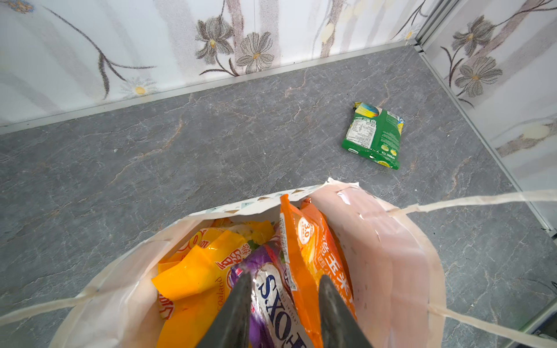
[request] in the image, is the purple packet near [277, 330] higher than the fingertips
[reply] no
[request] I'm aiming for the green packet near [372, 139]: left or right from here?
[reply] right
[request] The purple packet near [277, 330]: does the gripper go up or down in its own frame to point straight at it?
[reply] down
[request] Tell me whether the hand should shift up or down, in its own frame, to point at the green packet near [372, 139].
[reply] down
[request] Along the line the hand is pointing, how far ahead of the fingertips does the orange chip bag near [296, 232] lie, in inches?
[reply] 1.1 inches
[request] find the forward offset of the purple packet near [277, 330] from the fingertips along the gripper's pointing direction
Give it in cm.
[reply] 2.2 centimeters
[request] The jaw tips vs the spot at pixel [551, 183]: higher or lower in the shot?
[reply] lower
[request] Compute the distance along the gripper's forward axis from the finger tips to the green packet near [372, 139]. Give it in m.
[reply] 0.373 meters
